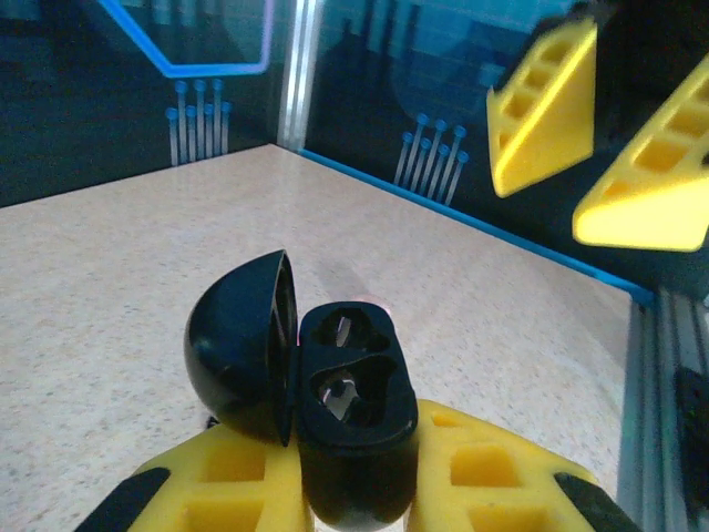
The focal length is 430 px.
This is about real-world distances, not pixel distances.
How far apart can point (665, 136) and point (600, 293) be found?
566 millimetres

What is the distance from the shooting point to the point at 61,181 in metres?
0.570

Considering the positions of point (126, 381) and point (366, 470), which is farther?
point (126, 381)

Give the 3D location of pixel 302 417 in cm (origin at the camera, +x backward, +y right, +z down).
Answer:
(-6.7, -0.8, 2.4)

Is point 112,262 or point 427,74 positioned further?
point 427,74

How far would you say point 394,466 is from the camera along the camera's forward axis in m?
0.064

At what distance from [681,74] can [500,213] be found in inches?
24.06

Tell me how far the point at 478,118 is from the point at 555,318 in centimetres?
36.3

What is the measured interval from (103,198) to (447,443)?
637 mm

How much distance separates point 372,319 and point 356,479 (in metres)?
0.038

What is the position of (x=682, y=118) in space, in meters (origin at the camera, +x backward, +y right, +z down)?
(-0.126, 0.097, -0.044)

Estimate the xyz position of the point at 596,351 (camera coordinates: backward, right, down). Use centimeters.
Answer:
(-49.6, 28.1, 10.0)

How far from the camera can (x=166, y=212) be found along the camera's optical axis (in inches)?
22.95

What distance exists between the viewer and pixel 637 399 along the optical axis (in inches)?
18.34

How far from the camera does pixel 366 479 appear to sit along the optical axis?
63 mm

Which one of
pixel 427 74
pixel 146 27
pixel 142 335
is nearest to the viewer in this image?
pixel 142 335

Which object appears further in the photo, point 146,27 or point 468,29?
point 468,29

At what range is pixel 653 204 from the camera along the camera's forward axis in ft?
0.408

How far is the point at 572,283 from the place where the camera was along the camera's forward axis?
62.8 centimetres

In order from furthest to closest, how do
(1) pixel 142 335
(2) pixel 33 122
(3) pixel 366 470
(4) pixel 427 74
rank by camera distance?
1. (4) pixel 427 74
2. (2) pixel 33 122
3. (1) pixel 142 335
4. (3) pixel 366 470

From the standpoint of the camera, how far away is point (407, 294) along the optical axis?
0.526 metres

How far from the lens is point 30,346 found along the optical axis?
35.7cm

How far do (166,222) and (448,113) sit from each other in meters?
0.490
